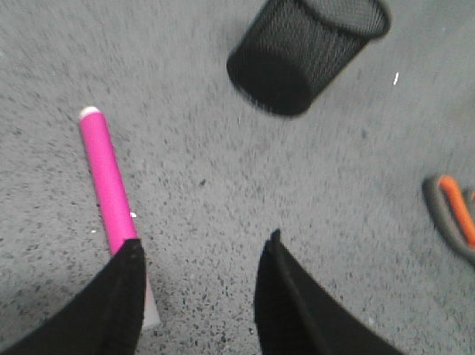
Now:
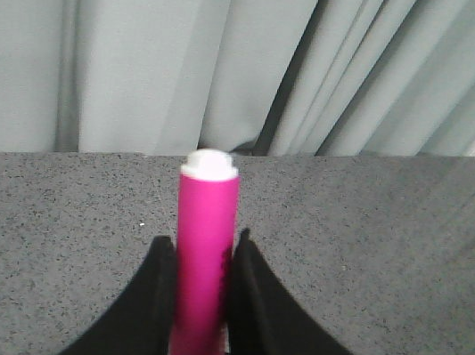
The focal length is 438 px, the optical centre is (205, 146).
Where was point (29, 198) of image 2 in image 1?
out of view
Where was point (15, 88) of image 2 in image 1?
out of view
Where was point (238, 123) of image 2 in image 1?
out of view
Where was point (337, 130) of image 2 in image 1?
out of view
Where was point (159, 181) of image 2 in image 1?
out of view
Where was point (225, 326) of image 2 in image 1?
on the gripper
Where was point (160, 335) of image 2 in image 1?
on the gripper
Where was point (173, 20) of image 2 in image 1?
out of view
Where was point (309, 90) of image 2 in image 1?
out of view
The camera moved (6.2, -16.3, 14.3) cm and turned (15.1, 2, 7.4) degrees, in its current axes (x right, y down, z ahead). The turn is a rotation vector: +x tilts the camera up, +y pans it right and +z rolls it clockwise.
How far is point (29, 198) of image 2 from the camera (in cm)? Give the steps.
Match in image 1: out of view, so can't triangulate
Estimated depth ≈ 36.3 cm
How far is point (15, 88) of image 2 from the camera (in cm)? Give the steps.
Match in image 1: out of view, so can't triangulate
Estimated depth ≈ 34.3 cm
